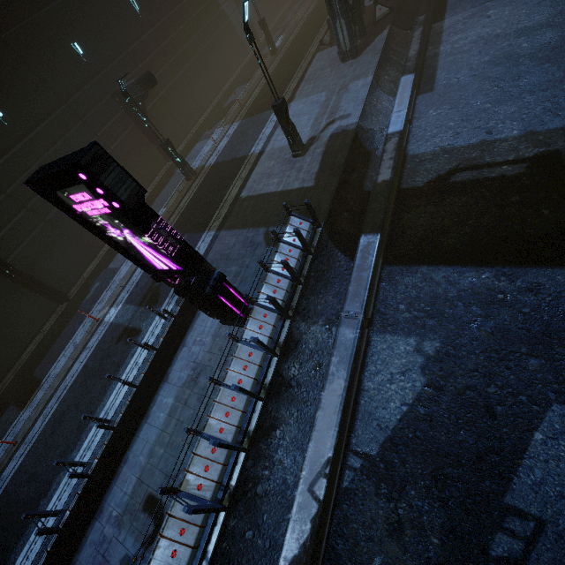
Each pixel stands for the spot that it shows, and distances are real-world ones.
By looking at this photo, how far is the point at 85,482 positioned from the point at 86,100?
19.3m

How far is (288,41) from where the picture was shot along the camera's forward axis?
24.8 metres

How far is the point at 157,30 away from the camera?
19938mm

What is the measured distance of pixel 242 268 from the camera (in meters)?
10.7

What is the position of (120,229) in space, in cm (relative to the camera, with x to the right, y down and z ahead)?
(-353, -114, 615)

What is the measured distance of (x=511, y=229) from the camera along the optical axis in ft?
26.8

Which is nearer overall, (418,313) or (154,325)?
(418,313)

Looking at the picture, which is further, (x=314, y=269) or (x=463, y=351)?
(x=314, y=269)

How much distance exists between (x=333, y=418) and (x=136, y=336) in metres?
8.40

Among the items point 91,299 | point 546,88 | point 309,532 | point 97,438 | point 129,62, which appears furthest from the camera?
point 129,62

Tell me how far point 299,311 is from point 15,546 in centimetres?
1086

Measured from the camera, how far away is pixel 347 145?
40.0ft

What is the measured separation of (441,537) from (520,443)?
7.94ft

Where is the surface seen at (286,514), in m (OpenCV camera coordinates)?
(0.09, 5.47, 6.67)

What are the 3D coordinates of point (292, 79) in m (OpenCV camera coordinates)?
(0.69, -13.78, 19.22)

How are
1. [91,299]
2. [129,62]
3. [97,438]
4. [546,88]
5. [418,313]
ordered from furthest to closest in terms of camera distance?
[129,62], [91,299], [546,88], [97,438], [418,313]

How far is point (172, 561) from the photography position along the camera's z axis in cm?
584

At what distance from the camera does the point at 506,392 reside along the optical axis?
6250mm

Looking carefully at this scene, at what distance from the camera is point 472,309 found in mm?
7473

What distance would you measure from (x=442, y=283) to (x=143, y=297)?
11.7 metres

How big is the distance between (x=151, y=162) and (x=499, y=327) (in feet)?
72.3

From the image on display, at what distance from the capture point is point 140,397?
880cm
